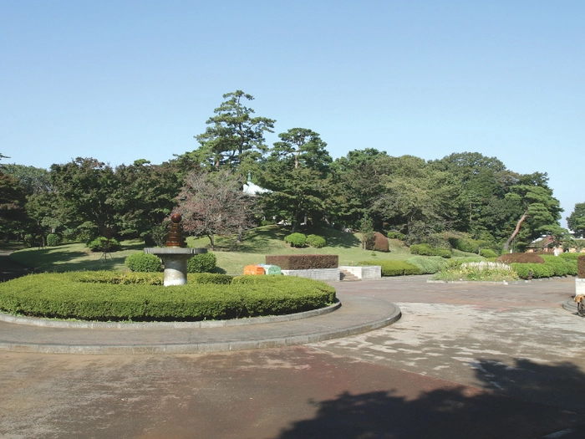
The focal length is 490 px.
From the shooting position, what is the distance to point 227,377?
7098mm

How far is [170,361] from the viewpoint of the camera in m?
7.97

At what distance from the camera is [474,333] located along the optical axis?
36.2 feet

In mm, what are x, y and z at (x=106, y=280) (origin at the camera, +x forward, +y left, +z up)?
(14703, 5559, -1824)

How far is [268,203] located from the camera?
43.7m

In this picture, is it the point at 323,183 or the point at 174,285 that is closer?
the point at 174,285

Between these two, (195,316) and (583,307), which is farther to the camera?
(583,307)

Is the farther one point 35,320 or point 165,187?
point 165,187

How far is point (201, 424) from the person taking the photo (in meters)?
5.23

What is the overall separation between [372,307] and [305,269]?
13.4 meters

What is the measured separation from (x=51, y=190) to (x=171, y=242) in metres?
74.2

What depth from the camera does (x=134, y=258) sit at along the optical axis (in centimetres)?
2512

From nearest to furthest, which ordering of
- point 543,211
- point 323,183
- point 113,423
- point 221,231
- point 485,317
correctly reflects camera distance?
point 113,423 → point 485,317 → point 221,231 → point 323,183 → point 543,211

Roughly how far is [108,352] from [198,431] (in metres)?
3.96

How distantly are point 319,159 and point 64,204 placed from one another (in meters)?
27.3

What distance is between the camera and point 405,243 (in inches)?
1898

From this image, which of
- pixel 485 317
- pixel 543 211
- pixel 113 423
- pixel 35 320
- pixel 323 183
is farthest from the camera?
pixel 543 211

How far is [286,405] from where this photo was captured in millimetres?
5898

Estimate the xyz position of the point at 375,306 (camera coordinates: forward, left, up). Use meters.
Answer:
(14.57, -2.46, -2.58)

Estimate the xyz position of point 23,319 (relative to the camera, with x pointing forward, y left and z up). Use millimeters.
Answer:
(10539, 5758, -2149)

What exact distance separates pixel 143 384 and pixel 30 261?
3297 centimetres

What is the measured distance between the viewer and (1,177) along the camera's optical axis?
3177 cm

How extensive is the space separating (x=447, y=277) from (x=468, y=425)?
76.4 ft
